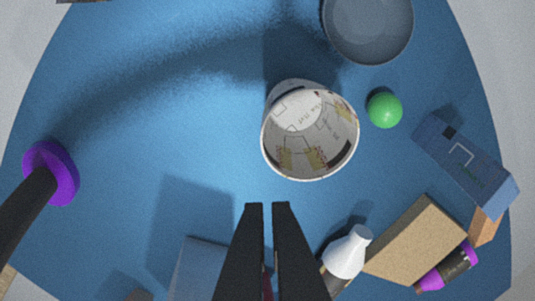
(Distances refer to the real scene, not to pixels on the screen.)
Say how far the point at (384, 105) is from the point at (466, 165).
10 cm
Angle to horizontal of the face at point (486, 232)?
1°
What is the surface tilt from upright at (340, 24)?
90°
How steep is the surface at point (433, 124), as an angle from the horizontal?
90°
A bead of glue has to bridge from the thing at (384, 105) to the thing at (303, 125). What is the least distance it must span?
4 cm
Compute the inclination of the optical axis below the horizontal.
61°
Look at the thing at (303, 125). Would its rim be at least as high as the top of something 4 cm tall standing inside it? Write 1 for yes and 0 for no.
1
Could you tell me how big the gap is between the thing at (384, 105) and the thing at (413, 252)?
15 cm
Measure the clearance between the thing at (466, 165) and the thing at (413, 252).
7 cm
